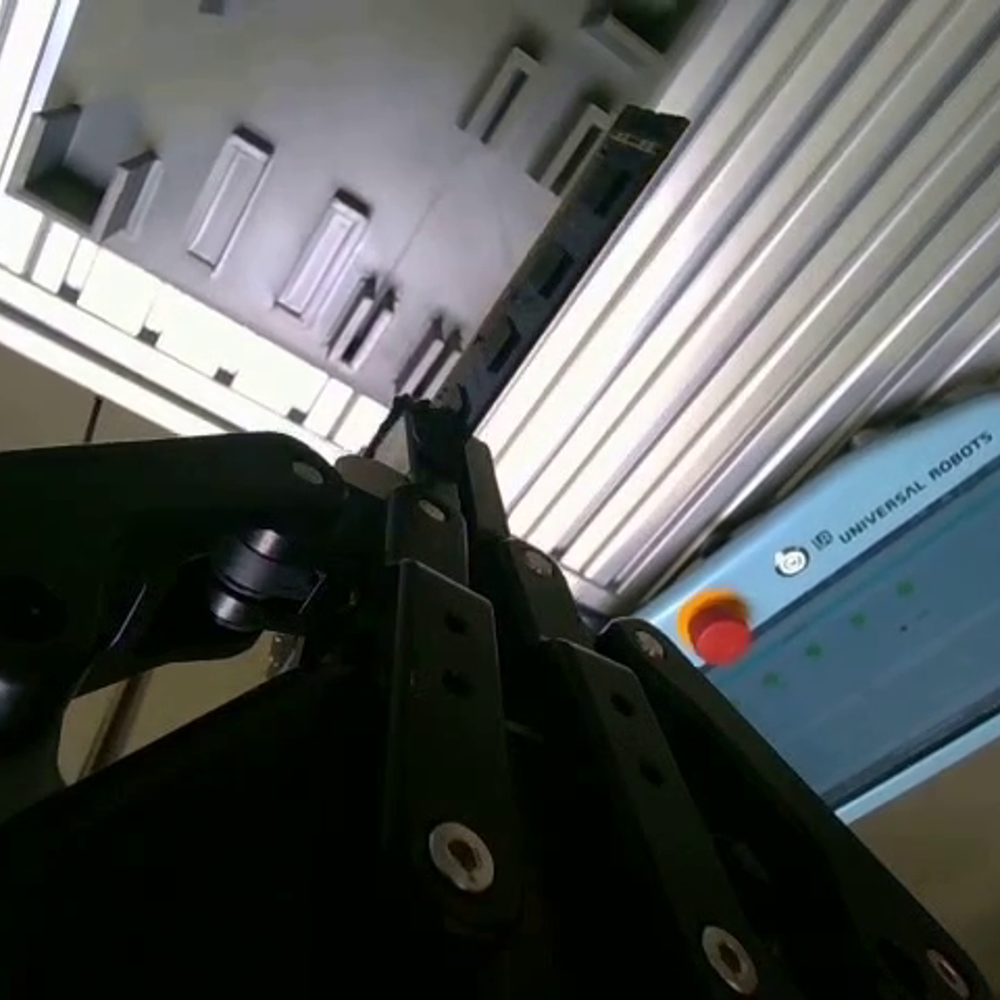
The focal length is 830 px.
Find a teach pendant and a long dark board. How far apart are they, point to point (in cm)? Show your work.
Teach pendant: at (888, 605), depth ≈ 42.6 cm
Long dark board: at (567, 242), depth ≈ 15.0 cm
Gap across the image ≈ 24.4 cm
Depth gap = 42.6 − 15.0 = 27.6 cm
Straight-line distance = √(gap across the image² + depth gap²) = √(24.4² + 27.6²) = 36.8 cm
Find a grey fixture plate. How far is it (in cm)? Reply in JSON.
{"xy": [286, 123], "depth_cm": 33.5}
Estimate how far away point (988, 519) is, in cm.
40.1
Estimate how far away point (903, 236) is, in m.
0.365
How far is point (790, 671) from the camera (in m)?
0.447
